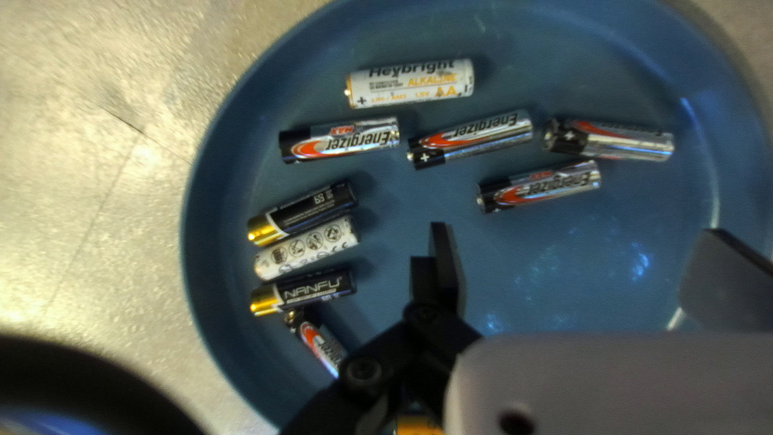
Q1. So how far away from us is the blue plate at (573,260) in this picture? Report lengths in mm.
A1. The depth is 207 mm.

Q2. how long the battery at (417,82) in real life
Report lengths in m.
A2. I'd say 0.049 m.

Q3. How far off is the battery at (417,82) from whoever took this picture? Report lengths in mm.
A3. Roughly 162 mm from the viewpoint.

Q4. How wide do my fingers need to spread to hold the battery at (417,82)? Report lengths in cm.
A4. Around 1.5 cm, I'd say.

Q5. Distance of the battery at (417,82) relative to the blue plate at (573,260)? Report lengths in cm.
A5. My estimate is 11.7 cm.

